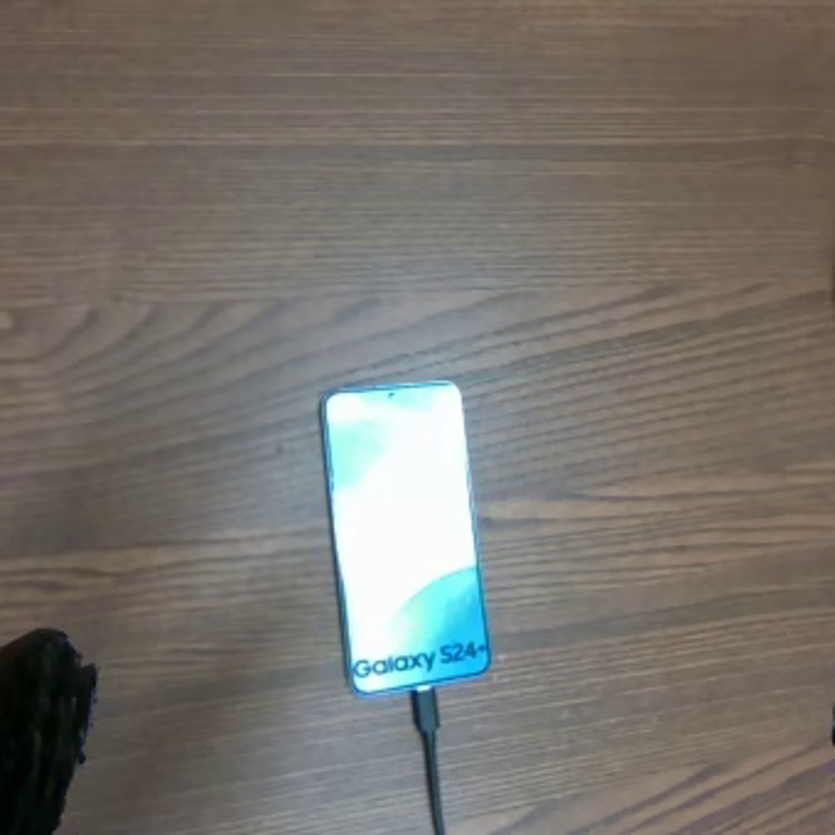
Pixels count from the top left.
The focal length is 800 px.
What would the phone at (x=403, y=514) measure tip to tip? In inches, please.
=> 6.2
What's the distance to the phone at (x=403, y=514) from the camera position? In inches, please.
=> 16.7
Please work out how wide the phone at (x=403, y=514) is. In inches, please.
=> 2.9
